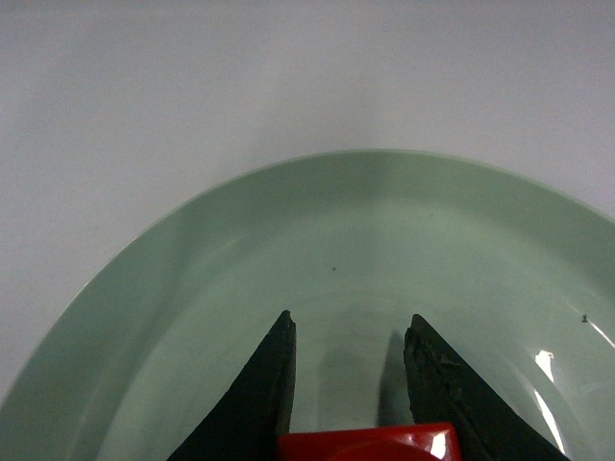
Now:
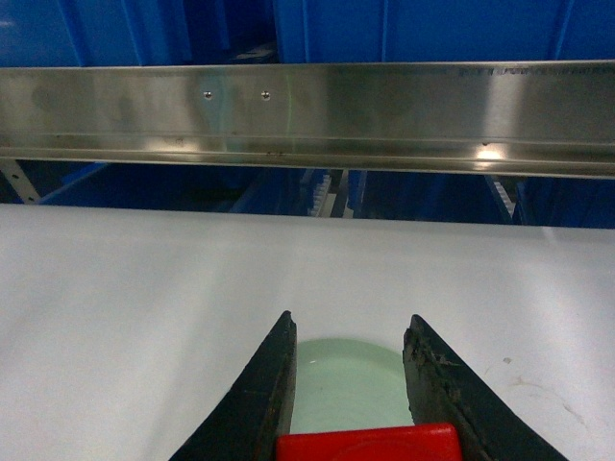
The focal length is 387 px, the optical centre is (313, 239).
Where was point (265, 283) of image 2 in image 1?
[245, 65]
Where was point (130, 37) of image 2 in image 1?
out of view
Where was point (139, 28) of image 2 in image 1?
out of view
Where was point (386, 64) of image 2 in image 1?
out of view
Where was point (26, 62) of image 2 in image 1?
out of view
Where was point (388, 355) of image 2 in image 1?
[503, 179]
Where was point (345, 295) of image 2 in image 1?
[398, 76]
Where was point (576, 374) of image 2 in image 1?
out of view
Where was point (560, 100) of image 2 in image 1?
out of view
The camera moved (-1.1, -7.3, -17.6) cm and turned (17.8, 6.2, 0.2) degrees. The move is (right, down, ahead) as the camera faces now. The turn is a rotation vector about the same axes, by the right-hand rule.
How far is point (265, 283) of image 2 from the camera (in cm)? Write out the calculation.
Same point in image 1: (245, 65)
Lens distortion: small
With the camera's turn undone = (245, 65) rotated by (-17.8, -6.2, -0.2) degrees = (208, 194)
Disparity in y = 194 - 283 = -89 px
Pixels from centre = 194 - 239 = -45 px
Depth = (focal length · move down - pixels from centre · move ahead) / disparity = (387 · (-7.3) - (-45) · (-17.6)) / (-89) = (-2825.1 - 792) / (-89) = -3617.1 / (-89) = 40.6 cm
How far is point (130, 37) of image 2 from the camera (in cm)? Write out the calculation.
Same point in image 1: out of view, so can't triangulate
Depth by eye ≈ 35.5 cm
